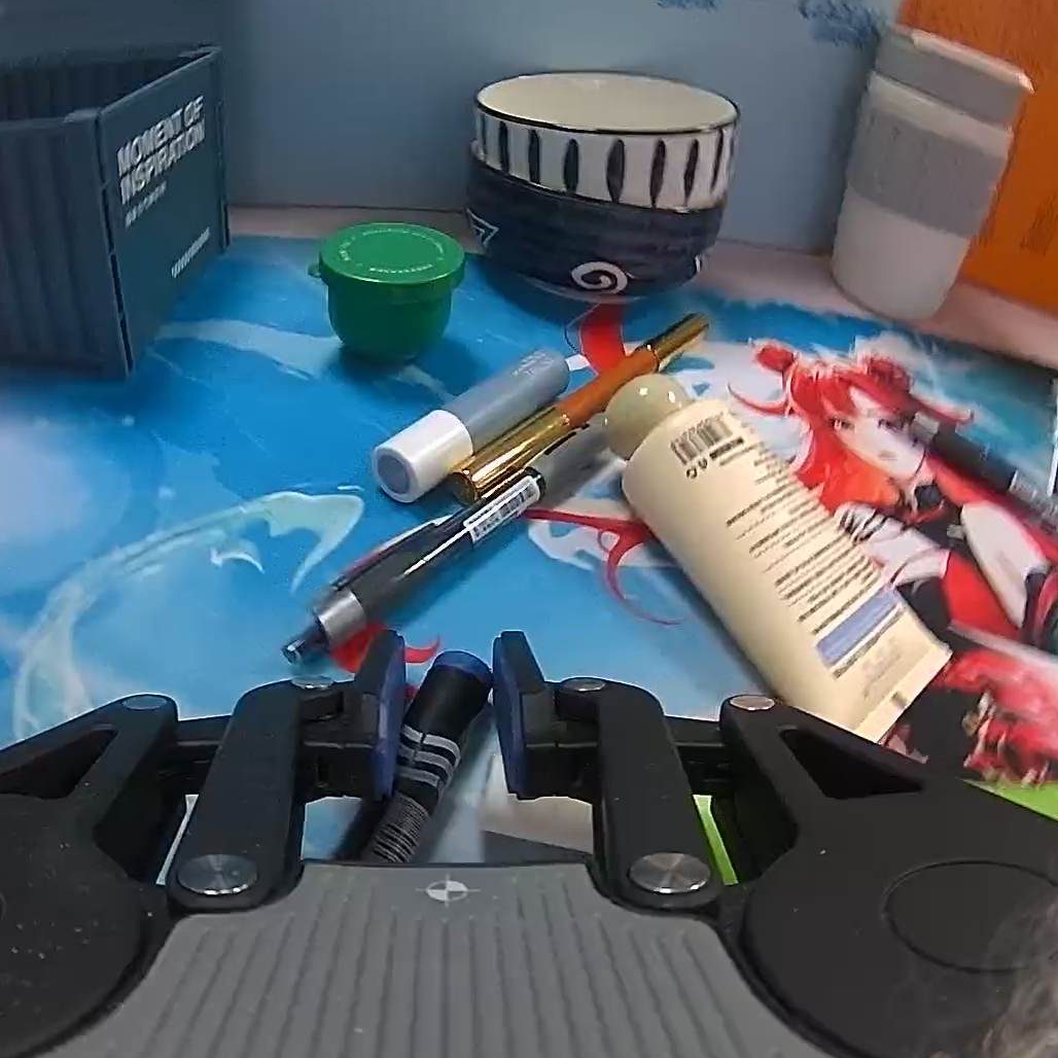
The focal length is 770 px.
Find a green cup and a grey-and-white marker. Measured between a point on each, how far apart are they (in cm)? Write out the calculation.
Green cup: at (392, 288), depth: about 23.1 cm
Grey-and-white marker: at (469, 427), depth: about 21.5 cm
Difference in the image plane: about 4.9 cm
Depth difference = 23.1 - 21.5 = 1.6 cm
Total distance = sqrt(difference in the image plane^2 + depth difference^2) = sqrt(4.9^2 + 1.6^2) = 5.2 cm
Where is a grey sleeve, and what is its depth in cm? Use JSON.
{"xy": [922, 185], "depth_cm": 29.1}
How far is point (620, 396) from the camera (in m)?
0.211
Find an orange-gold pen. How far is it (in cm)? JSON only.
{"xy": [583, 401], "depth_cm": 23.8}
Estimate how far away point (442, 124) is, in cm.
34.1
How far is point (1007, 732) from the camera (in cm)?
15.8
